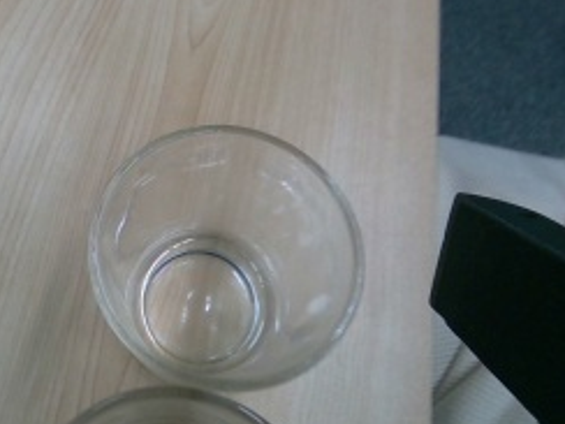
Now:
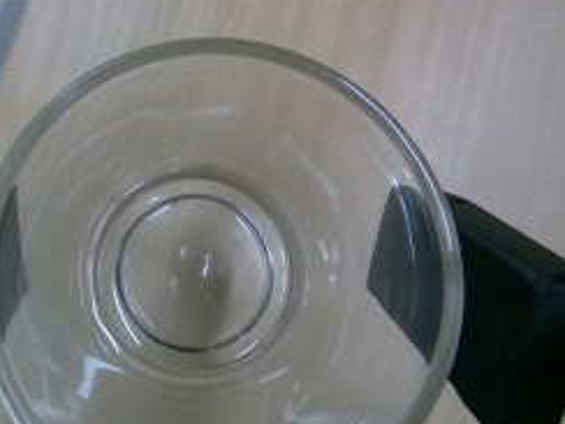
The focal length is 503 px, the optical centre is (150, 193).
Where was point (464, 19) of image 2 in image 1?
[254, 96]
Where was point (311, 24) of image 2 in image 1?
[137, 99]
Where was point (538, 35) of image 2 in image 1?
[309, 107]
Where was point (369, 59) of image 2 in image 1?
[182, 125]
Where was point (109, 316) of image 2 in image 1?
out of view
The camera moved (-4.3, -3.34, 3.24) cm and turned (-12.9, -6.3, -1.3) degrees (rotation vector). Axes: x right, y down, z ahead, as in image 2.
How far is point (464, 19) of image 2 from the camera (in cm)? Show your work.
In image 1: (254, 96)
Lens distortion: small
Corrected for the turn = (254, 96) rotated by (12.9, 6.3, 1.3) degrees = (327, -31)
Parallax in x = 327 - 464 = -137 px
Pixels from centre = 327 - 150 = 177 px
Depth = (focal length * move right - pixels from centre * move ahead) / parallax = (503 * (-4.3) - 177 * 3.24) / (-137) = (-2162.9 - 573.48) / (-137) = -2736.38 / (-137) = 20.0 cm
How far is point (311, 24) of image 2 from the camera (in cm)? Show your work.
In image 1: (137, 99)
Lens distortion: small
Corrected for the turn = (137, 99) rotated by (12.9, 6.3, 1.3) degrees = (197, -26)
Parallax in x = 197 - 311 = -114 px
Pixels from centre = 197 - 150 = 47 px
Depth = (focal length * move right - pixels from centre * move ahead) / parallax = (503 * (-4.3) - 47 * 3.24) / (-114) = (-2162.9 - 152.28) / (-114) = -2315.18 / (-114) = 20.3 cm
